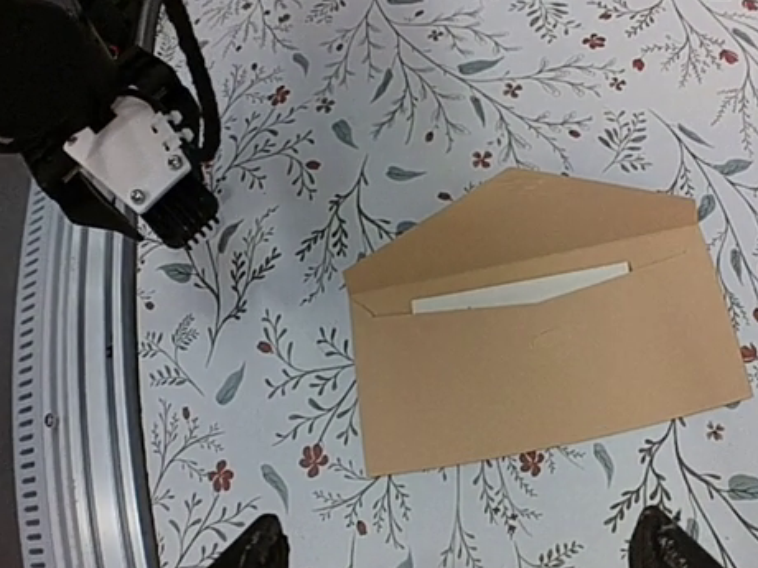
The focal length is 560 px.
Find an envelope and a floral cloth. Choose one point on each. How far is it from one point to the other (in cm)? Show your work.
Envelope: at (633, 351), depth ≈ 29.8 cm
Floral cloth: at (424, 27), depth ≈ 43.0 cm
Gap in the image plane ≈ 26.8 cm
Depth gap = 43.0 - 29.8 = 13.2 cm
Total distance = sqrt(gap in the image plane^2 + depth gap^2) = sqrt(26.8^2 + 13.2^2) = 29.9 cm
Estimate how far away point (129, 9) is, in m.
0.523
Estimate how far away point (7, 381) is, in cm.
35.4
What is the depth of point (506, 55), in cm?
40.3
